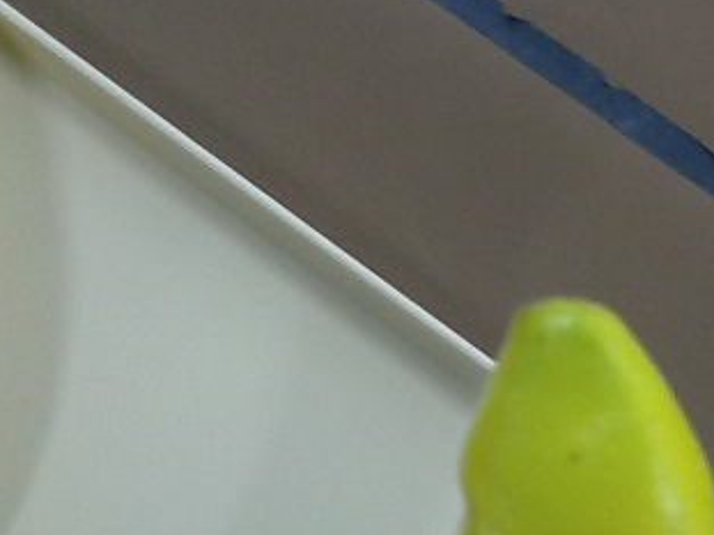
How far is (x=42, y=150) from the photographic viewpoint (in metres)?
0.28

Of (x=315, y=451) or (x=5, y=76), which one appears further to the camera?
(x=5, y=76)

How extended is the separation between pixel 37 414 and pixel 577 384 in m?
0.15

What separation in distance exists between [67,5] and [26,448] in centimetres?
11.1

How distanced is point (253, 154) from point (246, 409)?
0.206ft

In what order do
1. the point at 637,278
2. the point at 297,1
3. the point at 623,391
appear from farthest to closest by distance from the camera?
the point at 297,1, the point at 637,278, the point at 623,391

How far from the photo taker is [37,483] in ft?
0.87

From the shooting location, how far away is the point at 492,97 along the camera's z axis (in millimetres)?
265

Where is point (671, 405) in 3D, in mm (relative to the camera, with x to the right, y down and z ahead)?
(54, 24, 179)

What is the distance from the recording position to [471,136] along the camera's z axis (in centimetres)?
26.4

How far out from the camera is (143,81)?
27.8 cm

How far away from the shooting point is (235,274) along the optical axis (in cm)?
26.6

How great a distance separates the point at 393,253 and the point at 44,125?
0.09 metres

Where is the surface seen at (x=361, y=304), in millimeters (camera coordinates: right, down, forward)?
(1, 9, 259)

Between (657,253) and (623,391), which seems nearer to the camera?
(623,391)

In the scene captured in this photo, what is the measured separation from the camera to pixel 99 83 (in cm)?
27.1

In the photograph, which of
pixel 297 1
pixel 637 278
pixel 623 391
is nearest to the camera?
pixel 623 391

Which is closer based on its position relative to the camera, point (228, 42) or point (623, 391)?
point (623, 391)

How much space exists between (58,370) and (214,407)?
39mm

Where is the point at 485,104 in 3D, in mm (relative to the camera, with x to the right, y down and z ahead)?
(32, -41, 265)

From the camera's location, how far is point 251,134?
27.2cm

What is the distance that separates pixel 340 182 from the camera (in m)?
0.27
